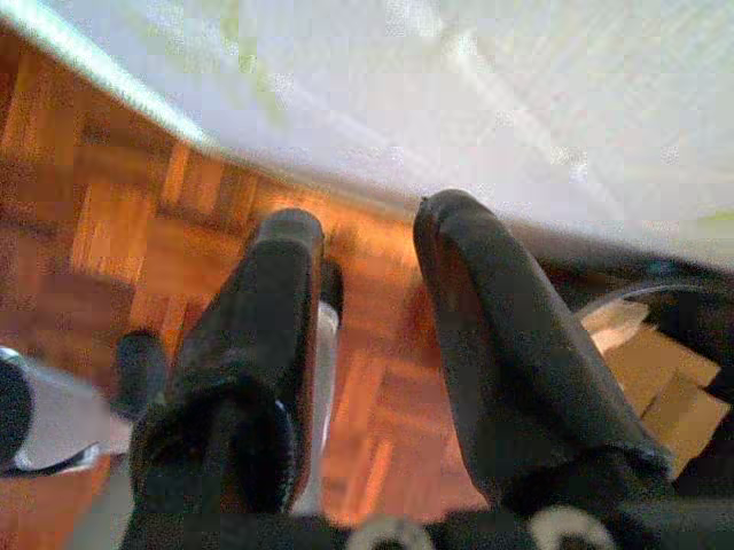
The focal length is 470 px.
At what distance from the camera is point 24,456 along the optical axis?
36.6 cm

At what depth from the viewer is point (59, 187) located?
2.192 ft

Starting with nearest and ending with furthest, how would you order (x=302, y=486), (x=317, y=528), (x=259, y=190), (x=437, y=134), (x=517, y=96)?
(x=317, y=528) < (x=302, y=486) < (x=517, y=96) < (x=437, y=134) < (x=259, y=190)

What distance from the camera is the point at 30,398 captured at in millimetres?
359

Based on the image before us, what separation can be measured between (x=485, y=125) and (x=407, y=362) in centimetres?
53.3

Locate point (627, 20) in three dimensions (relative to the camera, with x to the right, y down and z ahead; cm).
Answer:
(6.7, -6.4, 11.9)

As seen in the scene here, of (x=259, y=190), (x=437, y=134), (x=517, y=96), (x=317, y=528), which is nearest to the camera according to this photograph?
(x=317, y=528)

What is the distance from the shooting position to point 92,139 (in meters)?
0.660

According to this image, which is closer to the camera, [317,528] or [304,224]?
[317,528]

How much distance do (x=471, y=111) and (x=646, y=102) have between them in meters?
0.066

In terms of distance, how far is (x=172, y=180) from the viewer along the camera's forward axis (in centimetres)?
66.1

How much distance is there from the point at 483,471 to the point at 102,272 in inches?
28.87

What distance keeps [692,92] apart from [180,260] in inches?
25.63

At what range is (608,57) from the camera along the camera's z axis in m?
0.136

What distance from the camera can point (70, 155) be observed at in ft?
2.174

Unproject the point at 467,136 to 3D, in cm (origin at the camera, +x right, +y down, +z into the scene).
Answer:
(4.9, -6.5, 22.7)

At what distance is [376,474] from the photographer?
729 millimetres

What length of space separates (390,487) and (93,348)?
50.3cm

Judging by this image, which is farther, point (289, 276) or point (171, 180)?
point (171, 180)

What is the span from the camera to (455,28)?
0.143 meters

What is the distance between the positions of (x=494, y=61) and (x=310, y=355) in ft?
0.427

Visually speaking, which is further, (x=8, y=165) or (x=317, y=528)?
(x=8, y=165)

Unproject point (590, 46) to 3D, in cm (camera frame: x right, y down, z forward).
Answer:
(6.4, -6.5, 13.4)
